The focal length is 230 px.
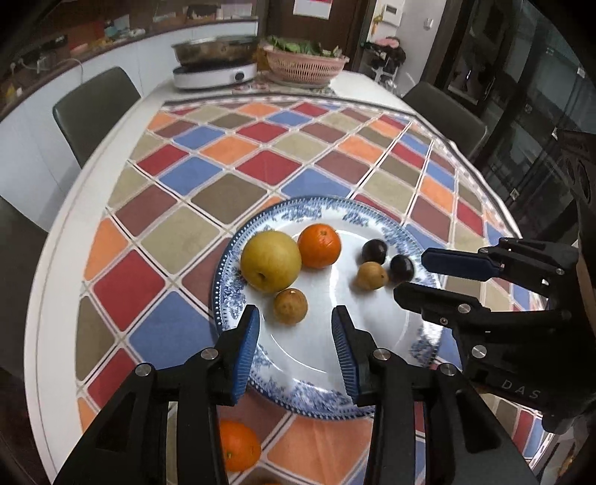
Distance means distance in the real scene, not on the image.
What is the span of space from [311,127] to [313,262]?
0.296 m

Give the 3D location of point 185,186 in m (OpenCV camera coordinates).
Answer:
(-0.137, -0.084, 0.255)

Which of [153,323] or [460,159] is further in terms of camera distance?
[460,159]

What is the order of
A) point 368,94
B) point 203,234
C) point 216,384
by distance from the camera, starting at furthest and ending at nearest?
point 368,94 > point 203,234 > point 216,384

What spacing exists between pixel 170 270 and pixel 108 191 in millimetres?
187

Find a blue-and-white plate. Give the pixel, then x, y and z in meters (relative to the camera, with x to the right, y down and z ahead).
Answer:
(371, 214), at (0.086, -0.044, 0.247)

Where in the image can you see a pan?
[216, 51]

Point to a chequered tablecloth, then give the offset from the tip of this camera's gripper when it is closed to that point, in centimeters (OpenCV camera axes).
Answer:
(231, 186), offset (-7.8, -11.6, 13.2)

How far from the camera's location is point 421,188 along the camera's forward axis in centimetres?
31.9

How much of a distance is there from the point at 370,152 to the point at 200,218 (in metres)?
0.295

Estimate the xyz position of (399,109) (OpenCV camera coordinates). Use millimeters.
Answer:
(320, -443, 553)

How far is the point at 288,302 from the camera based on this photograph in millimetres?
166

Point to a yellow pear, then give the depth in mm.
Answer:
(269, 260), 164 mm

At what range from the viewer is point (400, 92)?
57.41 inches

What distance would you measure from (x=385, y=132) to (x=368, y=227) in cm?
31.3

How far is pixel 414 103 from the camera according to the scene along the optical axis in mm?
612

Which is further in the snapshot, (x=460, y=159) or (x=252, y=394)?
(x=460, y=159)

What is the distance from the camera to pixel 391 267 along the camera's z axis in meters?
0.210

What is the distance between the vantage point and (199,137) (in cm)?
32.2

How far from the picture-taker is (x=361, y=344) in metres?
0.088

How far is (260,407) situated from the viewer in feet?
0.472
